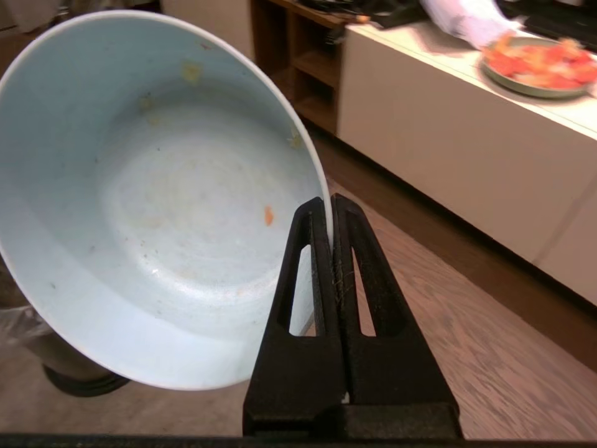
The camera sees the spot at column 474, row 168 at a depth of 82.3 centimetres.
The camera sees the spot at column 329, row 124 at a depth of 114.7 centimetres.
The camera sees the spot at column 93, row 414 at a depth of 73.7 centimetres.
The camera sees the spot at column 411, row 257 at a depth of 98.9 centimetres.
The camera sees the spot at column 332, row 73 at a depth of 104.8 centimetres.
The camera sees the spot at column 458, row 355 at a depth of 82.3 centimetres.
